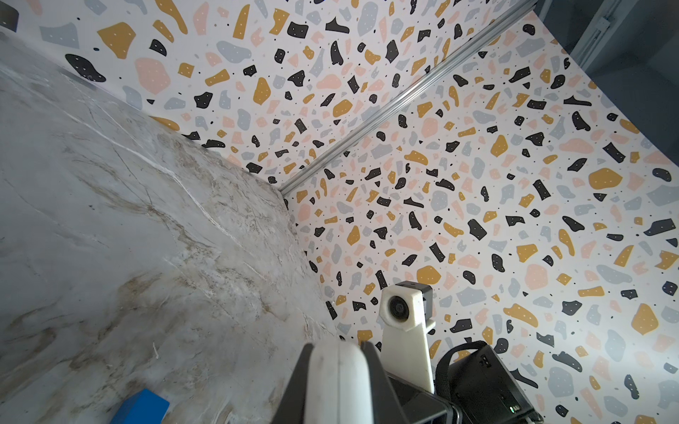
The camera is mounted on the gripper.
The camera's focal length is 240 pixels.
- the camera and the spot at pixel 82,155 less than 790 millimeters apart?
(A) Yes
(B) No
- A
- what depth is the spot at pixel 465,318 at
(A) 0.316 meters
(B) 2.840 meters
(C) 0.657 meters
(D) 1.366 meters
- C
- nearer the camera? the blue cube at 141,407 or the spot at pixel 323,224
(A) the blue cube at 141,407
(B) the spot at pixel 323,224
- A
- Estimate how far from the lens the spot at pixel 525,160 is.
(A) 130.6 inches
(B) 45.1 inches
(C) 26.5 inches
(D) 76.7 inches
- C
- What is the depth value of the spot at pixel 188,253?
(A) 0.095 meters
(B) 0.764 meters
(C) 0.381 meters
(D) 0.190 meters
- C
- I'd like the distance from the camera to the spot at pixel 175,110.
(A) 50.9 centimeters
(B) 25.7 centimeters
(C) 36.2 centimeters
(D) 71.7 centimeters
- A
